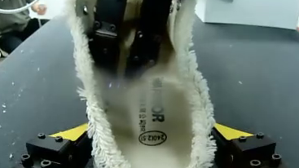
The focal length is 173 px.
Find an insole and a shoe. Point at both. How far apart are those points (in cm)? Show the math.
Insole: pixel (153, 117), depth ≈ 11.0 cm
Shoe: pixel (152, 141), depth ≈ 9.7 cm
Gap in the image plane ≈ 1.2 cm
Depth gap = 11.0 - 9.7 = 1.3 cm
Distance = √(gap in the image plane² + depth gap²) = √(1.2² + 1.3²) = 1.8 cm
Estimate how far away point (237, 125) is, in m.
0.129
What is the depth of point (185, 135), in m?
0.095
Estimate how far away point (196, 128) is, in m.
0.090
